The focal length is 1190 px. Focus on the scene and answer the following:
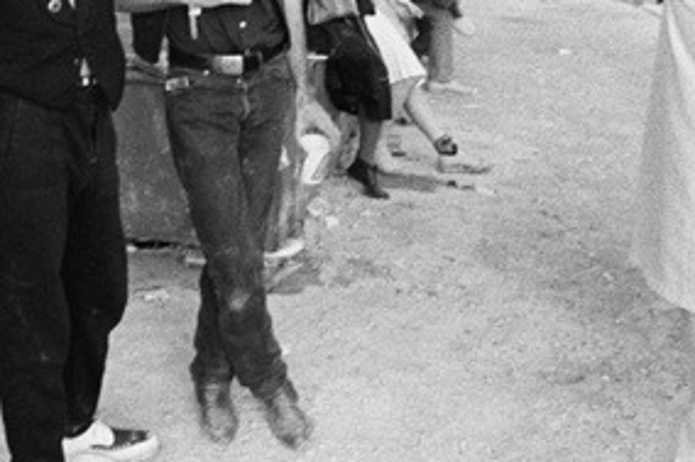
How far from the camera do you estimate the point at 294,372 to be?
14.0 feet

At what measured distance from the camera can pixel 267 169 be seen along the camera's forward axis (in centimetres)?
372

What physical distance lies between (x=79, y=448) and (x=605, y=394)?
1.81 metres

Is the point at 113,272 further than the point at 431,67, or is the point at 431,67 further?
the point at 431,67

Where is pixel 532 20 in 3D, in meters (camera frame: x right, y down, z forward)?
(2.16, -2.47, 13.95)

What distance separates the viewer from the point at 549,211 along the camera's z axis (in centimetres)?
639

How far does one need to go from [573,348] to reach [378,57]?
86.3 inches

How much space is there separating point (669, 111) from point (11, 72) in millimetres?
1519

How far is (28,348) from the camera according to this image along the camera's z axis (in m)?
3.01

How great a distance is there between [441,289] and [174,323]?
3.93 feet

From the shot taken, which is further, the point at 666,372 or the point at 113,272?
the point at 666,372

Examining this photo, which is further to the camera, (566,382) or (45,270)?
(566,382)

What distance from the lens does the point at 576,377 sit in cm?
437

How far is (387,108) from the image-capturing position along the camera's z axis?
6273 millimetres

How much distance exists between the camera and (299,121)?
4409mm

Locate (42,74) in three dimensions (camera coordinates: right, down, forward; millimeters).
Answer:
(-743, -380, 2839)

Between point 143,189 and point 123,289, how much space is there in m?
2.01

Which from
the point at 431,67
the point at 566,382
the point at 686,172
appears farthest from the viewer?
the point at 431,67

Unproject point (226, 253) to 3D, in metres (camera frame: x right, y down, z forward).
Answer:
(-0.37, 0.07, 3.60)

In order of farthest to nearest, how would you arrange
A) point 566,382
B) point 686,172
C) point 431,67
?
1. point 431,67
2. point 566,382
3. point 686,172

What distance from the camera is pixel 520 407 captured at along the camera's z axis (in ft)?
13.5

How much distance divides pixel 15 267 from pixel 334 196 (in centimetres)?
358

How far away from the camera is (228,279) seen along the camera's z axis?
363cm
